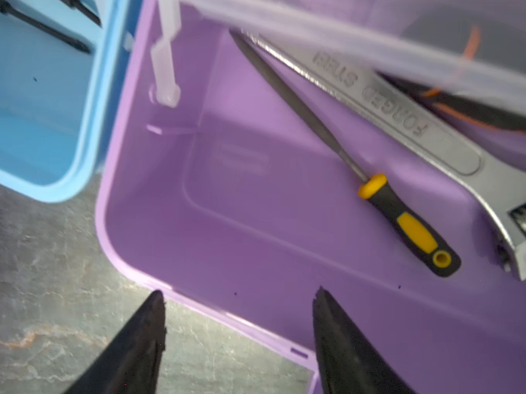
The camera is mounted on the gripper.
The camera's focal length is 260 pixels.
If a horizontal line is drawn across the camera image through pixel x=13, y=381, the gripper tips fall above it.
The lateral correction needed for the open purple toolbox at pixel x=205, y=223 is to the left.
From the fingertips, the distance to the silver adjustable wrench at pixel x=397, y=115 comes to 12.6 centimetres.
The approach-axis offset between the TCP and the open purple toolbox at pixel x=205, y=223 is 6.4 centimetres.
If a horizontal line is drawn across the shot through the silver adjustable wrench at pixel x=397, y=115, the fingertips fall below it.
